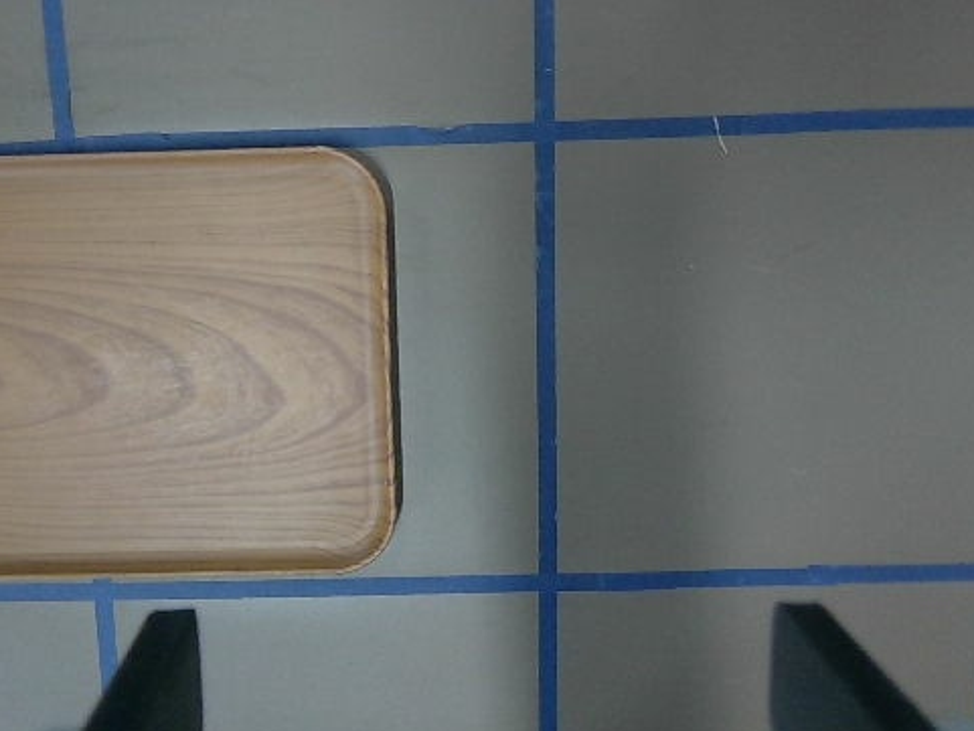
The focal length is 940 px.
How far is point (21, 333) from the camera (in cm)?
49.0
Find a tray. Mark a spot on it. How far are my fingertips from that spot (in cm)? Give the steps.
Where the fingertips would meet: at (478, 629), depth ≈ 16.0 cm
Tray: at (84, 365), depth ≈ 49.2 cm
Forward = object depth - fingertip depth = 49.2 - 16.0 = 33.2 cm
Right of the fingertips ≈ -18.3 cm
Down from the fingertips ≈ -1.8 cm
Straight-line distance = √(forward² + right² + down²) = √(33.2² + (-18.3)² + (-1.8)²) = 38.0 cm
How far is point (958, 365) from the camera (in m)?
0.48
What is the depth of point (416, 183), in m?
0.48
